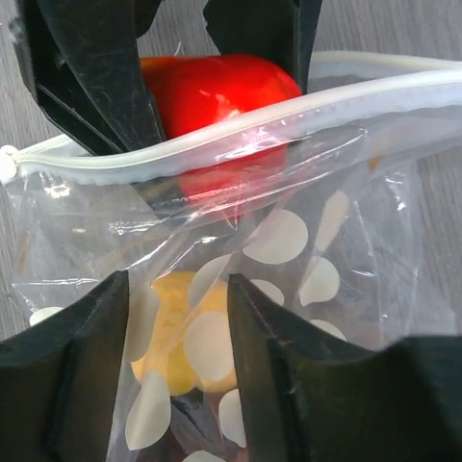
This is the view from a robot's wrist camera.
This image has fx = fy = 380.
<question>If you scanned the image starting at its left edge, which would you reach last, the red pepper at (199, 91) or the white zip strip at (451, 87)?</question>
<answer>the white zip strip</answer>
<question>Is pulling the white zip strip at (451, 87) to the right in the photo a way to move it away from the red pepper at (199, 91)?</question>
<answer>yes</answer>
